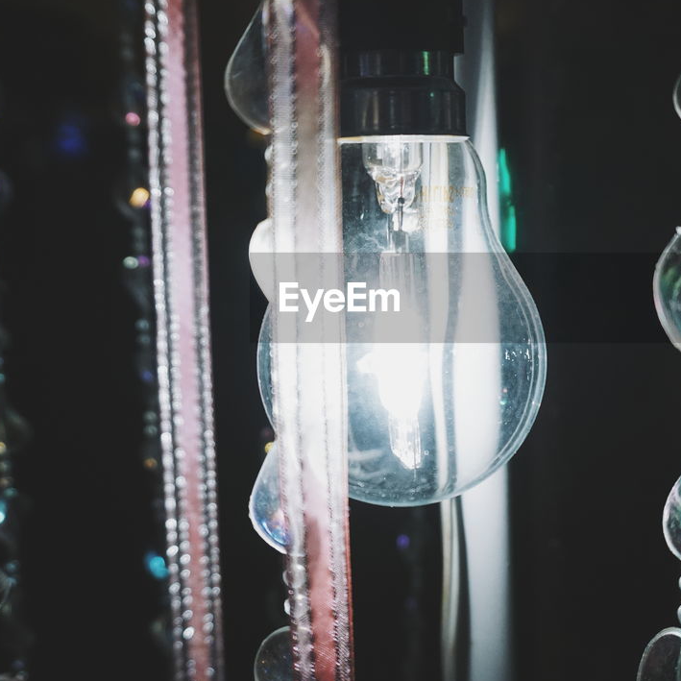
lens-to-glowing bulb glass distance - 10 in.
direct distance point 646,57–point 443,589 - 7 in.
point 110,321 range from camera - 12 in.
Euclidean distance point 566,138 to the glowing bulb glass at 422,325 - 4 in.
farther from viewpoint point 443,589 vs point 646,57 - Point 443,589.
point 566,138 distance from lens - 12 in.
